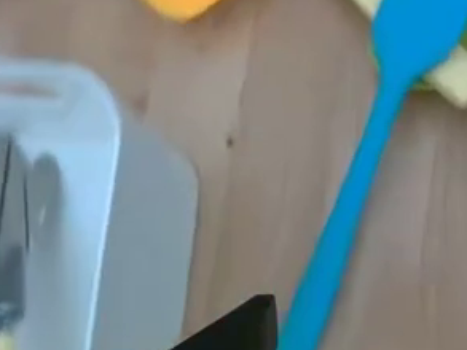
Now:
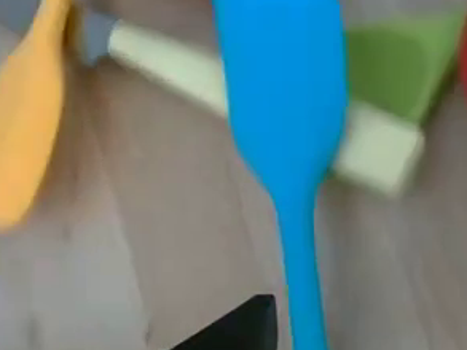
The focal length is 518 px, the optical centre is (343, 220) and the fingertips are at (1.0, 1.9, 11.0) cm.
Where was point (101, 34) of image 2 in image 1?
out of view
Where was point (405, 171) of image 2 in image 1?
out of view
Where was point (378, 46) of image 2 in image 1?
out of view
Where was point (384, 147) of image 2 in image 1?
out of view
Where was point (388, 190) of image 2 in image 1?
[458, 104]
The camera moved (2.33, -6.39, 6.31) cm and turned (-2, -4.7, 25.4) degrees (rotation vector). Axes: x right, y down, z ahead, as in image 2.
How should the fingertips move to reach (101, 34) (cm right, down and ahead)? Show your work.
Same point in image 1: out of view, so can't triangulate
Depth by eye ~ 17.1 cm
Right of the camera = (x - centre x) * depth / focal length = (101 - 343) * 17.1 / 518 = -8.0 cm
Down from the camera = (y - centre y) * depth / focal length = (34 - 220) * 17.1 / 518 = -6.1 cm
From the fingertips = (right, down, depth) - fingertips = (-8.0, -6.1, 17.1) - (1.0, 1.9, 11.0) = (-9.0, -8.0, 6.1) cm
If I closed now, would that point be between the fingertips? no
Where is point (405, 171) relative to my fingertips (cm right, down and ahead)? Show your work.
Same point in image 1: out of view, so can't triangulate
Depth by eye ~ 13.5 cm
Right of the camera = (x - centre x) * depth / focal length = (405 - 343) * 13.5 / 518 = 1.6 cm
Down from the camera = (y - centre y) * depth / focal length = (171 - 220) * 13.5 / 518 = -1.3 cm
From the fingertips = (right, down, depth) - fingertips = (1.6, -1.3, 13.5) - (1.0, 1.9, 11.0) = (0.6, -3.2, 2.5) cm
If I closed now, would that point be between the fingertips? no
